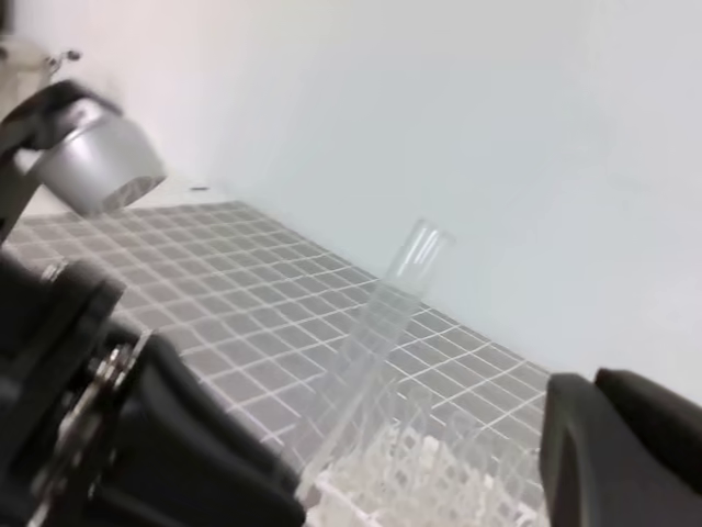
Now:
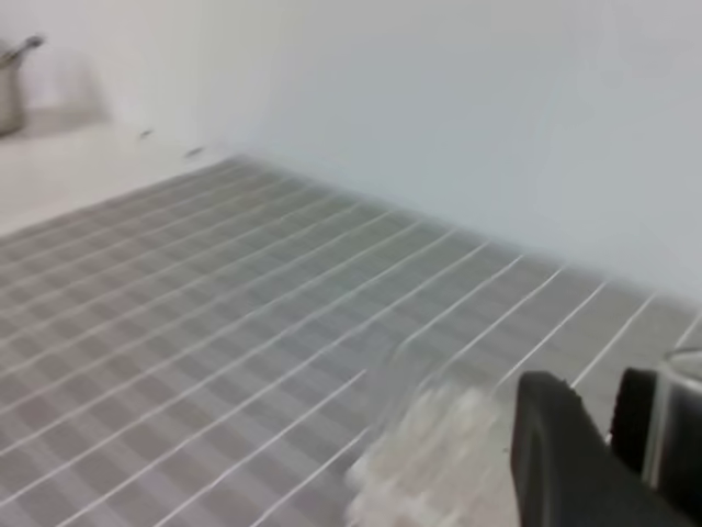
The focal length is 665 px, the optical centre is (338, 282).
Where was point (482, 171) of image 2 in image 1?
[463, 259]
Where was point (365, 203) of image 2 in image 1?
[350, 267]
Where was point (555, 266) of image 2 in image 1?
[514, 357]
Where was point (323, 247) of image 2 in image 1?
[305, 296]
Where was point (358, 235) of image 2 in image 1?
[339, 293]
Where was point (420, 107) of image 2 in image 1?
[419, 191]
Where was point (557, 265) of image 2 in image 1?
[516, 357]
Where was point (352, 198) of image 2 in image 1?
[338, 260]
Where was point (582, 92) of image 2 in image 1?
[565, 207]
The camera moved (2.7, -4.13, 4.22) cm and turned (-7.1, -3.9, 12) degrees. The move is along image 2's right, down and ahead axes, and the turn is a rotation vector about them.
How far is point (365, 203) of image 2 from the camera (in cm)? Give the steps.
In image 1: (350, 267)
Lens distortion: small
Without the rotation = (350, 267) rotated by (7.1, 3.9, -12) degrees = (383, 177)
Parallax in y = 177 - 203 = -26 px
Pixels from centre = 177 - 282 = -105 px
Depth = (focal length * move down - pixels from centre * move ahead) / parallax = (665 * (-4.13) - (-105) * 4.22) / (-26) = (-2746.45 - (-443.1)) / (-26) = -2303.35 / (-26) = 88.6 cm
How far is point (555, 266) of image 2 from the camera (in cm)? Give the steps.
In image 1: (514, 357)
Lens distortion: small
Without the rotation = (514, 357) rotated by (7.1, 3.9, -12) degrees = (566, 232)
Parallax in y = 232 - 266 = -34 px
Pixels from centre = 232 - 282 = -50 px
Depth = (focal length * move down - pixels from centre * move ahead) / parallax = (665 * (-4.13) - (-50) * 4.22) / (-34) = (-2746.45 - (-211)) / (-34) = -2535.45 / (-34) = 74.6 cm
